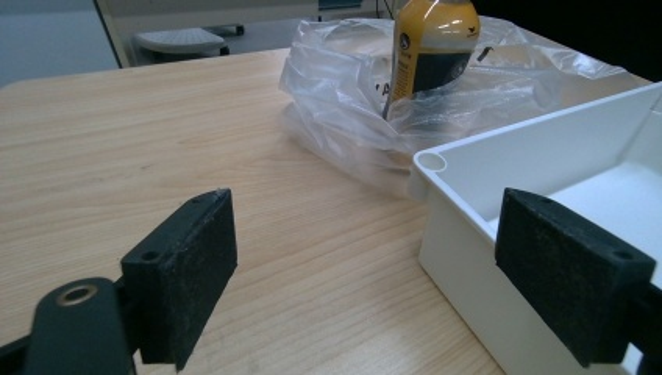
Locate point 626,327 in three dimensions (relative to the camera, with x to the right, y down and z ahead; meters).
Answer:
(0.057, 0.027, 0.065)

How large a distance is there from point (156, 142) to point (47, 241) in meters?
0.119

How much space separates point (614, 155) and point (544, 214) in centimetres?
32.7

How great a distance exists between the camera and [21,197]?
0.254 meters

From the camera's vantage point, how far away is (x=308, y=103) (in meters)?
0.243

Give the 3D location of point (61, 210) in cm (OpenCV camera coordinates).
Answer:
(-19.8, 1.7, 24.8)

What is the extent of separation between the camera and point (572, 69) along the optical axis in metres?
0.335

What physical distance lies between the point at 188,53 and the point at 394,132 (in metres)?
1.860

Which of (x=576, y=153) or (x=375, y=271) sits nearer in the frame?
(x=375, y=271)

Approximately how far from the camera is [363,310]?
0.676ft

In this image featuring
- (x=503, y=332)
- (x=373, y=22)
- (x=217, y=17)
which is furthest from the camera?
(x=217, y=17)

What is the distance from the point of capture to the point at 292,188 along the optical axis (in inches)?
11.03

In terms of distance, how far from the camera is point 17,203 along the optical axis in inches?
9.81

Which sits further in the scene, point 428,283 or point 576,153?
point 576,153

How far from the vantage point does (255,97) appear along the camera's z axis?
1.258 feet

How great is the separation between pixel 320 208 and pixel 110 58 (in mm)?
1316

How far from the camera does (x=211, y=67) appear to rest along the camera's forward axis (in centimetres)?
43.3

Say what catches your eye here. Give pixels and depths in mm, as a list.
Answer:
- orange-capped yellow bottle (434, 47): 224 mm
